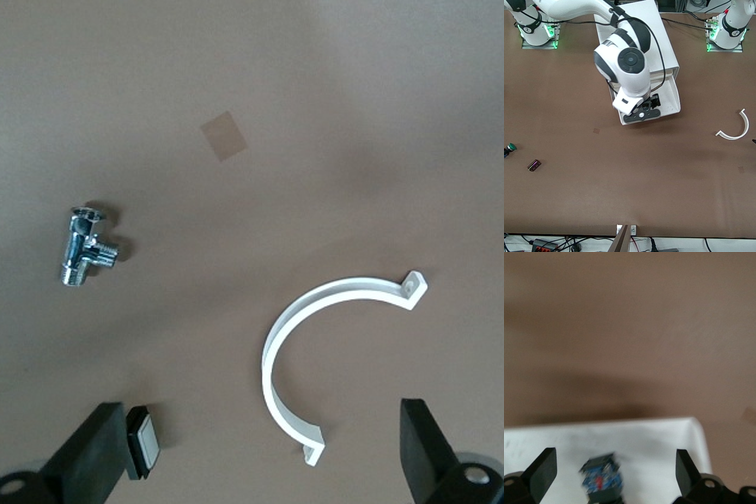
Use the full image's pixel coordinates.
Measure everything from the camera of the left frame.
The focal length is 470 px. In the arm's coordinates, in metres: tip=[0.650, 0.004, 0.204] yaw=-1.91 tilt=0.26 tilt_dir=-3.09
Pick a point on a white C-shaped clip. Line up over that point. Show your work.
White C-shaped clip: at (275, 350)
Spot straight below the gripper: (253, 226)
Gap right in the picture ~ 0.013 m
Gap up in the picture ~ -0.099 m
Picture right, in the arm's axes = (cos(yaw), sin(yaw)) = (cos(-1.91), sin(-1.91)) = (-0.333, -0.943)
Picture up, in the arm's axes = (-sin(yaw), cos(yaw)) = (0.943, -0.333)
Move = gap right * picture right + gap up * picture up = 0.013 * (-0.333, -0.943) + (-0.099) * (0.943, -0.333) = (-0.098, 0.021) m
Goal = tip + move = (0.650, 0.004) + (-0.098, 0.021) = (0.552, 0.025) m
Length of the move = sqrt((-0.098)**2 + 0.021**2) = 0.100 m
Already lined up (within 0.02 m)? 0.100 >= 0.02, so no
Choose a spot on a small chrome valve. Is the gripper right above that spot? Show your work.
Small chrome valve: at (87, 246)
Spot straight below the gripper: (253, 226)
Gap right in the picture ~ -0.123 m
Gap up in the picture ~ -0.004 m
Picture right, in the arm's axes = (cos(yaw), sin(yaw)) = (cos(-1.91), sin(-1.91)) = (-0.333, -0.943)
Picture up, in the arm's axes = (-sin(yaw), cos(yaw)) = (0.943, -0.333)
Move = gap right * picture right + gap up * picture up = -0.123 * (-0.333, -0.943) + (-0.004) * (0.943, -0.333) = (0.037, 0.117) m
Goal = tip + move = (0.650, 0.004) + (0.037, 0.117) = (0.687, 0.121) m
Length of the move = sqrt(0.037**2 + 0.117**2) = 0.123 m
Lined up (within 0.02 m)? 0.123 >= 0.02, so no
